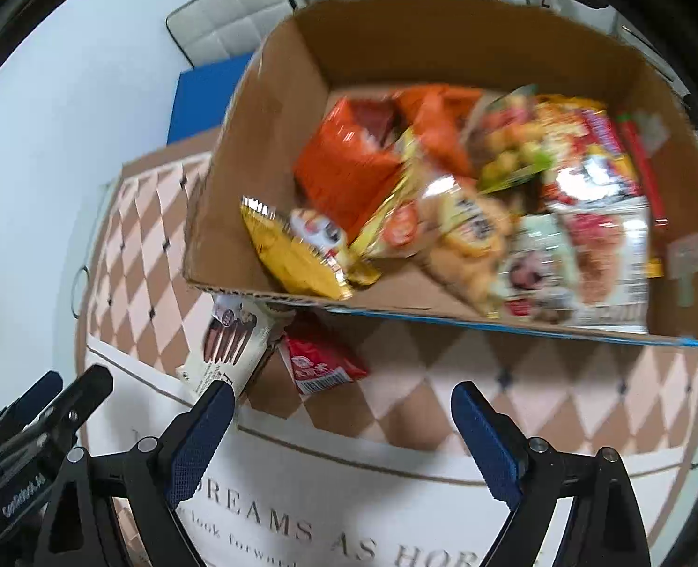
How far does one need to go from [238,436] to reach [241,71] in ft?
2.820

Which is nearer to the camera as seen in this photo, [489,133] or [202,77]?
[489,133]

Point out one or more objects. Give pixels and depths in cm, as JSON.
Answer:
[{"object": "open brown cardboard box", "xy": [269, 141], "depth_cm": 18.5}, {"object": "yellow foil pouch", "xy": [292, 257], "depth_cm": 16.5}, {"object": "small red sachet", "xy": [318, 361], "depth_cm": 18.7}, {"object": "white chocolate-stick packet", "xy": [227, 351], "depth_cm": 21.5}]

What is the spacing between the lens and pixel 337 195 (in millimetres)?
182

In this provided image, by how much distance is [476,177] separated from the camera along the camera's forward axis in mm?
197

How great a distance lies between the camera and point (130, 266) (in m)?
0.311

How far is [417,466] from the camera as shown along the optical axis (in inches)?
7.19

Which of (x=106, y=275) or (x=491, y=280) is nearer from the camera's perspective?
(x=491, y=280)

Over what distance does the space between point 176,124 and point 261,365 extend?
80.8 cm

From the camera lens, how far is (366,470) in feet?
0.627

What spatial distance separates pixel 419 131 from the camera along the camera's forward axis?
0.598 feet

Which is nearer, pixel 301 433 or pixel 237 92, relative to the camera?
pixel 237 92

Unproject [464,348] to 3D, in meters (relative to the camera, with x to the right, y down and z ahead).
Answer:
(0.083, 0.046, 0.193)

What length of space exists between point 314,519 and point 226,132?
0.306 m

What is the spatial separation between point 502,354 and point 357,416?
0.118 m

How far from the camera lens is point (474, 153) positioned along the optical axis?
19.6 centimetres

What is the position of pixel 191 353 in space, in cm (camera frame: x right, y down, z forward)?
(-14.1, 6.1, 22.7)

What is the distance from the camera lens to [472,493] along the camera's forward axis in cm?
16.6
